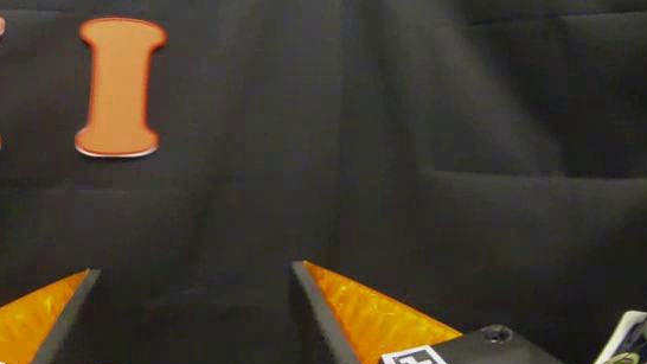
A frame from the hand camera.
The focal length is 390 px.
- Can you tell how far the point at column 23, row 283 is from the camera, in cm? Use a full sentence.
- The point at column 23, row 283 is at a depth of 64.0 cm.
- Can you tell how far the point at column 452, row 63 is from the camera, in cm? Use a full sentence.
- The point at column 452, row 63 is at a depth of 79.1 cm.
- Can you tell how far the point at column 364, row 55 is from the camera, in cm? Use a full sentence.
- The point at column 364, row 55 is at a depth of 93.8 cm.
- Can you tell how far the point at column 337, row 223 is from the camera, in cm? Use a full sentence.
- The point at column 337, row 223 is at a depth of 104.1 cm.
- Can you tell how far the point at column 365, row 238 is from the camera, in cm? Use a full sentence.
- The point at column 365, row 238 is at a depth of 98.1 cm.
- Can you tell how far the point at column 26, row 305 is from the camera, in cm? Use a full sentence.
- The point at column 26, row 305 is at a depth of 9.8 cm.
